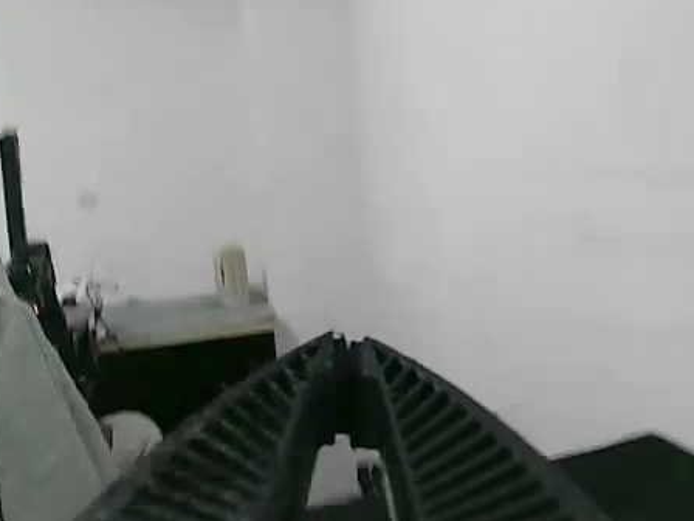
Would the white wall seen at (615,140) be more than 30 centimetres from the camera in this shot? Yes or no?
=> Yes
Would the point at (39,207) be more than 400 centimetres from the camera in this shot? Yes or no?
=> No
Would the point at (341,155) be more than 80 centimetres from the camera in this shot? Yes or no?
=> Yes
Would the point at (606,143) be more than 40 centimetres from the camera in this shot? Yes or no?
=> Yes
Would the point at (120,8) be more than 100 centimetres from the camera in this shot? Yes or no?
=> Yes
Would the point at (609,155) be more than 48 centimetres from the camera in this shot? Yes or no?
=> Yes
